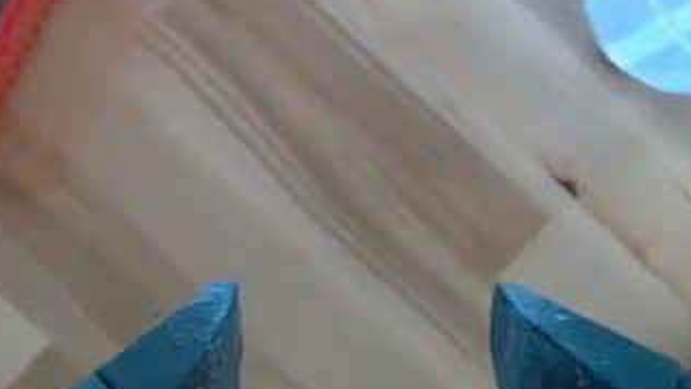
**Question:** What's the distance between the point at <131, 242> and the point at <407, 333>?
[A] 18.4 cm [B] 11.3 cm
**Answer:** B

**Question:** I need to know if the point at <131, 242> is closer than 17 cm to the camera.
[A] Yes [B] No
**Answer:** B

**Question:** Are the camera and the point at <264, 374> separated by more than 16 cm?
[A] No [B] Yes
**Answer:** B

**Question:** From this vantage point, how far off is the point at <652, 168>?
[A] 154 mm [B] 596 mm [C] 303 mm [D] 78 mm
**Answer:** C

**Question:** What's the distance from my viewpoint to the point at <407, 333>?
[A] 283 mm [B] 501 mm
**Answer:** A

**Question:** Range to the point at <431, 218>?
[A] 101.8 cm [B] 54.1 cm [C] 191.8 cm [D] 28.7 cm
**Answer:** D

